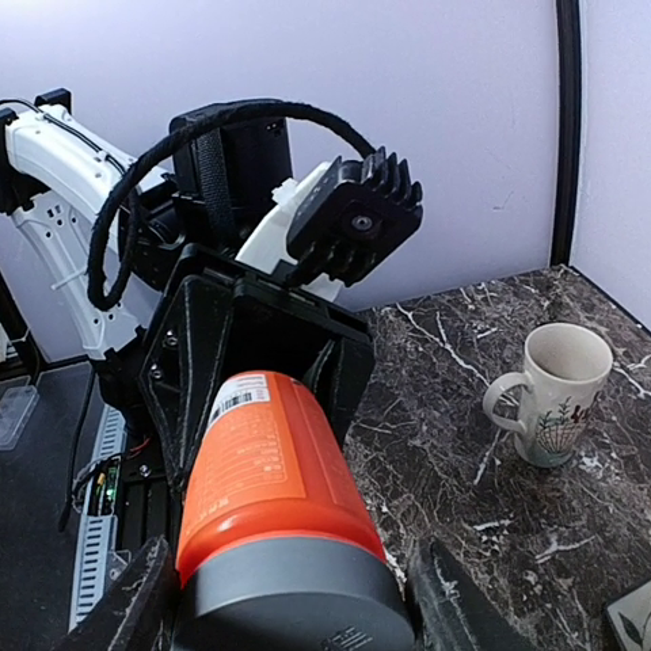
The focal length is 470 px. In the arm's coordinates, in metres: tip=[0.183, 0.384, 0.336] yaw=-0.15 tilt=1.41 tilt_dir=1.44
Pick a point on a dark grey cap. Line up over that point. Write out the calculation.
Dark grey cap: at (290, 605)
Spot straight below the gripper: (292, 562)
Error right in the image ≈ 0.001 m
Error up in the image ≈ -0.016 m
Image right, in the arm's axes = (cos(yaw), sin(yaw)) = (cos(-0.15), sin(-0.15)) = (0.989, -0.149)
Image up, in the arm's axes = (-sin(yaw), cos(yaw)) = (0.149, 0.989)
Move = error right × image right + error up × image up = 0.001 × (0.989, -0.149) + (-0.016) × (0.149, 0.989) = (-0.001, -0.016) m
Goal = tip + move = (0.183, 0.384) + (-0.001, -0.016) = (0.182, 0.368) m
Distance to move = √((-0.001)² + (-0.016)²) = 0.016 m
Lined up before moving (within 0.02 m)? 0.016 < 0.02, so yes
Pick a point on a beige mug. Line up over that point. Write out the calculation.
Beige mug: at (562, 393)
Spot straight below the gripper: (292, 562)
Error right in the image ≈ 0.221 m
Error up in the image ≈ 0.226 m
Image right, in the arm's axes = (cos(yaw), sin(yaw)) = (cos(-0.15), sin(-0.15)) = (0.989, -0.149)
Image up, in the arm's axes = (-sin(yaw), cos(yaw)) = (0.149, 0.989)
Move = error right × image right + error up × image up = 0.221 × (0.989, -0.149) + 0.226 × (0.149, 0.989) = (0.252, 0.191) m
Goal = tip + move = (0.183, 0.384) + (0.252, 0.191) = (0.435, 0.575) m
Distance to move = √(0.252² + 0.191²) = 0.316 m
Lined up before moving (within 0.02 m)? 0.316 ≥ 0.02, so no
